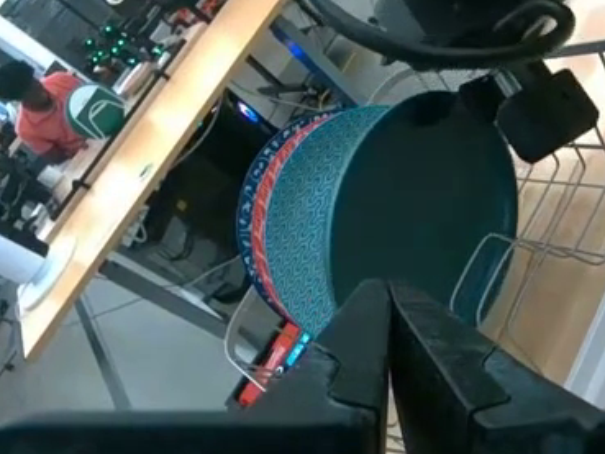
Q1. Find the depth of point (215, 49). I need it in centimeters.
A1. 205.0 centimeters

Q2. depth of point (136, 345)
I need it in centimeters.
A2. 287.8 centimeters

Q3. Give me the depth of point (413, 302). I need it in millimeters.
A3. 92 millimeters

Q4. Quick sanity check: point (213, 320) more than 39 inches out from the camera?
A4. yes

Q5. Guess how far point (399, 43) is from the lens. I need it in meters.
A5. 0.242 meters

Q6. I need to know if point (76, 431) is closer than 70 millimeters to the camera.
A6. yes

